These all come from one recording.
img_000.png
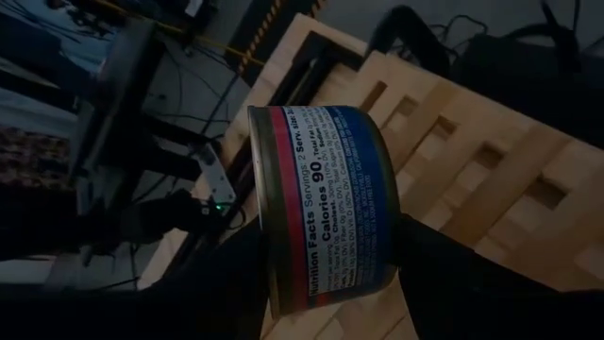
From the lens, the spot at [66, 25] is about 3.248 m away.
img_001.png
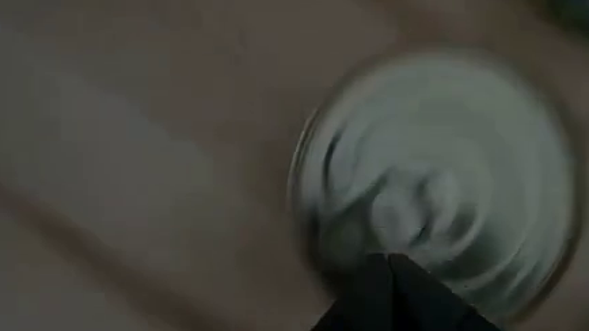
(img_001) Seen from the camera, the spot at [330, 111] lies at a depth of 0.159 m.
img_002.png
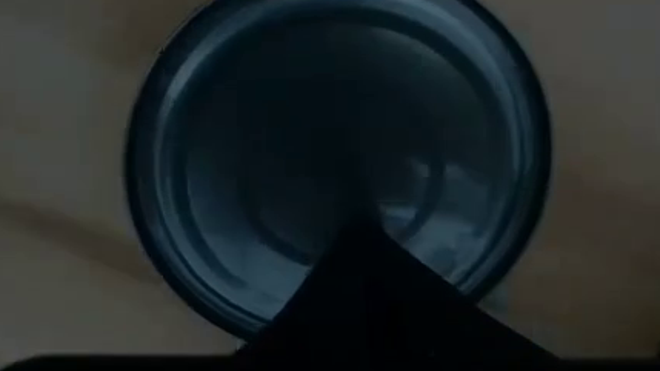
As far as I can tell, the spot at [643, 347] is 0.160 m from the camera.
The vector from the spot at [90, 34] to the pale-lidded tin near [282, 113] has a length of 0.045 m.
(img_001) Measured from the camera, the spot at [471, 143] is 0.149 m away.
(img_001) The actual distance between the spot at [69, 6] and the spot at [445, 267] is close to 0.155 m.
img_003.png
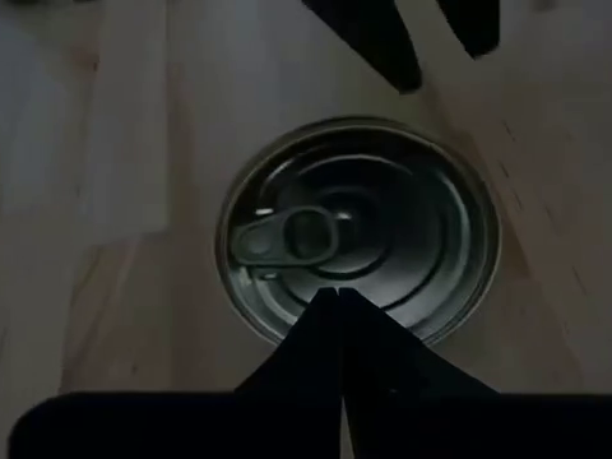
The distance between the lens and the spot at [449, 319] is 0.141 m.
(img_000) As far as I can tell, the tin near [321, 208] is 0.089 m from the camera.
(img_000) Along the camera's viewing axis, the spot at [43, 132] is 3.278 m out.
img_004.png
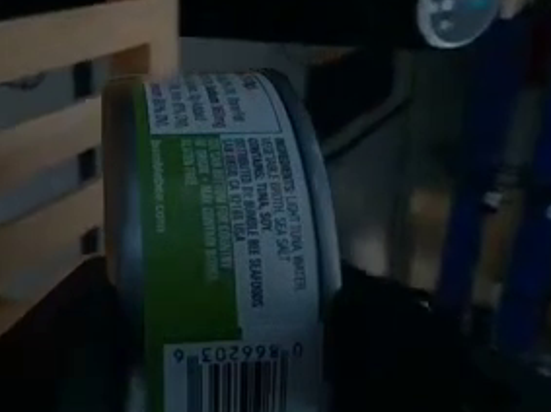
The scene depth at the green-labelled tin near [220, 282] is 0.091 m.
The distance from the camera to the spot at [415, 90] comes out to 3.949 m.
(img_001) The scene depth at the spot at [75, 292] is 0.160 m.
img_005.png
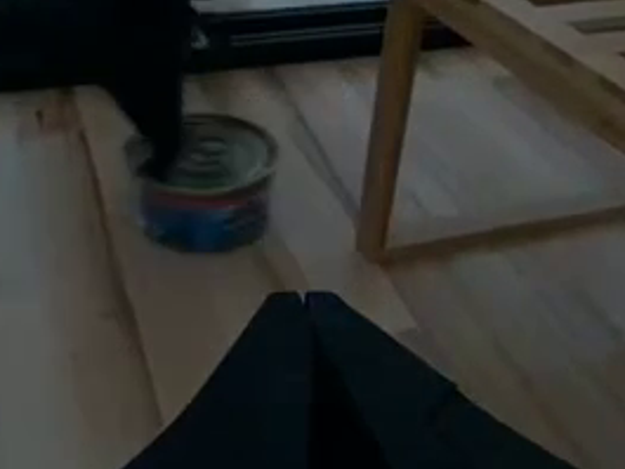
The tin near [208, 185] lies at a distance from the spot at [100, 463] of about 0.159 m.
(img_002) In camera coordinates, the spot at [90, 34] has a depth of 0.106 m.
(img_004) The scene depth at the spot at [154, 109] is 0.100 m.
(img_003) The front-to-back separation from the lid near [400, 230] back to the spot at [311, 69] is 0.069 m.
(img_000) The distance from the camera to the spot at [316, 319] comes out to 0.188 m.
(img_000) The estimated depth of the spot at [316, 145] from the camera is 0.095 m.
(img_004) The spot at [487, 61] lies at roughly 4.366 m from the camera.
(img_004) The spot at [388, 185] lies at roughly 4.082 m from the camera.
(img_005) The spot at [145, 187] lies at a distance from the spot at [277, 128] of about 0.147 m.
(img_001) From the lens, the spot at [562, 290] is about 0.158 m away.
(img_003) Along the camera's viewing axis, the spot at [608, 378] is 0.130 m out.
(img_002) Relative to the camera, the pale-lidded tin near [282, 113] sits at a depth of 0.115 m.
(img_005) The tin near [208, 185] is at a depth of 0.404 m.
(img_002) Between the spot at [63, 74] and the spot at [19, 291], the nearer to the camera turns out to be the spot at [63, 74].
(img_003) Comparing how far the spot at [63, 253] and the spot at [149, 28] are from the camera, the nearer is the spot at [63, 253].
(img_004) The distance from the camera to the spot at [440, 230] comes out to 4.606 m.
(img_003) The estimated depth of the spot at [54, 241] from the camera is 0.190 m.
